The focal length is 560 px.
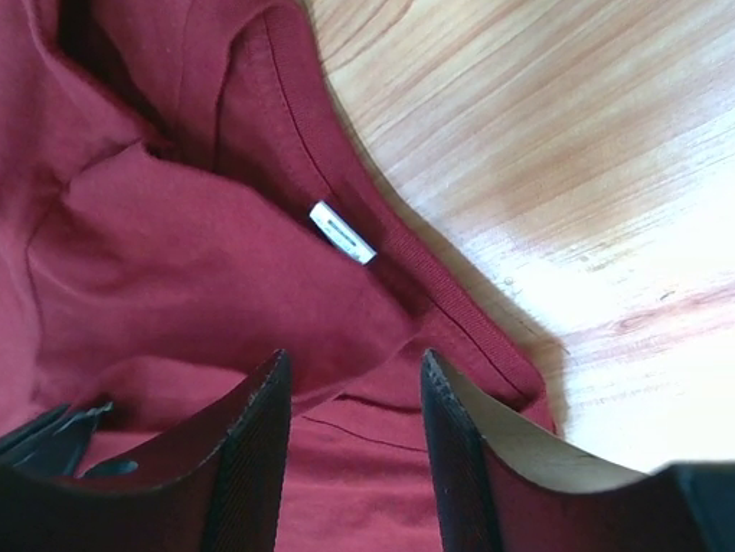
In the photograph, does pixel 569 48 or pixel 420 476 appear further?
pixel 420 476

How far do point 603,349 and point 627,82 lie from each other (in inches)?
3.21

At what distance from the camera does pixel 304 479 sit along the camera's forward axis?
25.7cm

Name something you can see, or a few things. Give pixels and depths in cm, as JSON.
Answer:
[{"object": "small white label", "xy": [343, 232], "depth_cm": 18.7}]

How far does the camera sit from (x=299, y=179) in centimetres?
19.6

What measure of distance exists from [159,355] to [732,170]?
22.0 cm

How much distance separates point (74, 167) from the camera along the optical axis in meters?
0.23

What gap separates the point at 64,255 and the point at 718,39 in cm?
24.6

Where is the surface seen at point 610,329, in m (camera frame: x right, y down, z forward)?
(0.077, 0.017, 0.176)

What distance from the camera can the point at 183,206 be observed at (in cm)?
21.5

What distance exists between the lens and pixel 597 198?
16.3 centimetres

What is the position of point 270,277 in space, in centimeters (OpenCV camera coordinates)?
(-3.7, 0.1, 21.5)

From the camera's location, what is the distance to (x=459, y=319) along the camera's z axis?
0.631 ft

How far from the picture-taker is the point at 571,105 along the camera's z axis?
0.515 feet

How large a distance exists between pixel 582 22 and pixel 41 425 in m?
0.24

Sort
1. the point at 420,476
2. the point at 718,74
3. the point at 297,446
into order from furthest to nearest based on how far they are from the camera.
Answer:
the point at 297,446 > the point at 420,476 > the point at 718,74

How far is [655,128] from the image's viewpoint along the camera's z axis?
0.15m

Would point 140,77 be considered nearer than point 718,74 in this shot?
No
